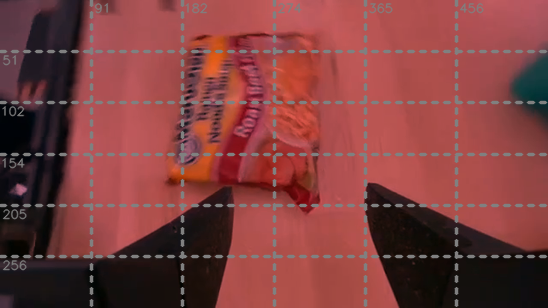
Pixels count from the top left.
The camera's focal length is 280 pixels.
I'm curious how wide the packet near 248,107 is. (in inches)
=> About 4.0 inches
